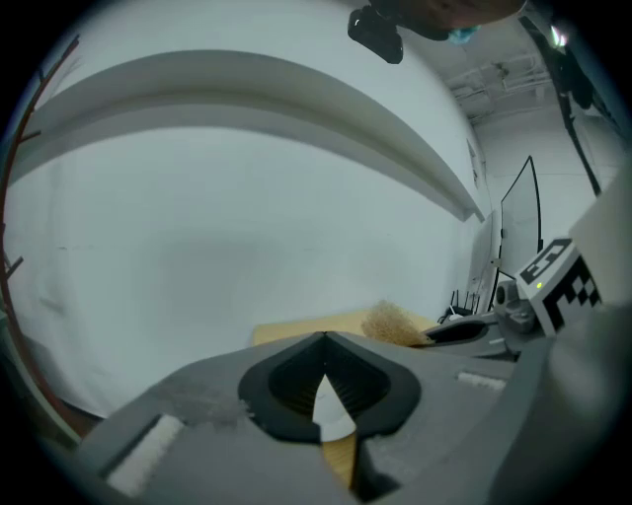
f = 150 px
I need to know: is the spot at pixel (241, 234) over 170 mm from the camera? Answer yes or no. Yes.
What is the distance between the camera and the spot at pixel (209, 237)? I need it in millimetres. About 327 mm.
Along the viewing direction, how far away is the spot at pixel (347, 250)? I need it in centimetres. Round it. About 49 cm.
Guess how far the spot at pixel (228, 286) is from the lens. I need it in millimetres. About 361 mm.
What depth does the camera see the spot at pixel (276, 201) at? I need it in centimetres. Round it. About 38 cm.
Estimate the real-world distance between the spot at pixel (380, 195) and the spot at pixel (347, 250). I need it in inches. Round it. About 10 in.
